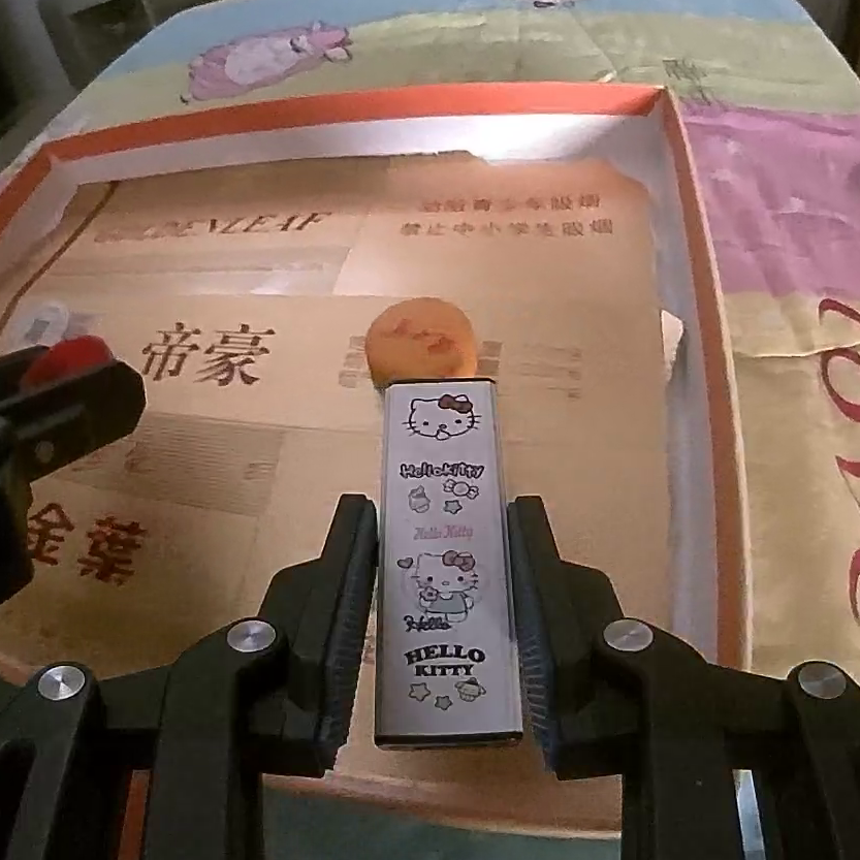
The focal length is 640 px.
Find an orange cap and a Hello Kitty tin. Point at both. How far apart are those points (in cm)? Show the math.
Orange cap: at (421, 340), depth ≈ 16.9 cm
Hello Kitty tin: at (447, 551), depth ≈ 11.2 cm
Difference in the image plane ≈ 4.0 cm
Depth difference = 16.9 − 11.2 = 5.7 cm
Distance = √(difference in the image plane² + depth difference²) = √(4.0² + 5.7²) = 7.0 cm
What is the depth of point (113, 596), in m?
0.148
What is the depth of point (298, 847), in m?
0.104
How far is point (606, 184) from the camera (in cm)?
22.1
